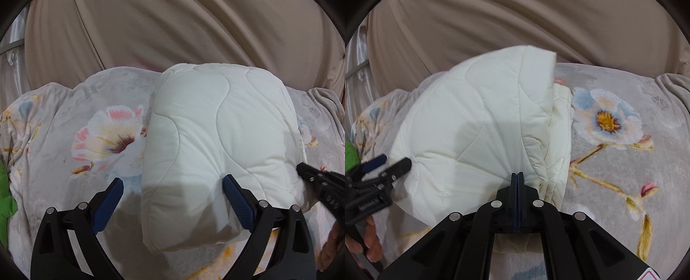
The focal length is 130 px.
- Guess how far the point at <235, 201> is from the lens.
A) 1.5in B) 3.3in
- B)
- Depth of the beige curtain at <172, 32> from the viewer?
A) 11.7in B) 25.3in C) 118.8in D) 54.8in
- A)
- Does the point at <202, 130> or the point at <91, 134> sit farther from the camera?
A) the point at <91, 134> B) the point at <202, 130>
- A)
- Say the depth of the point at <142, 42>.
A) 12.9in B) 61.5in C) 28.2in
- A)
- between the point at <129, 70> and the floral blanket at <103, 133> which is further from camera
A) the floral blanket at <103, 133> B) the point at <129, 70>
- B)
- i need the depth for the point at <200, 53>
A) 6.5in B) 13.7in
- B)
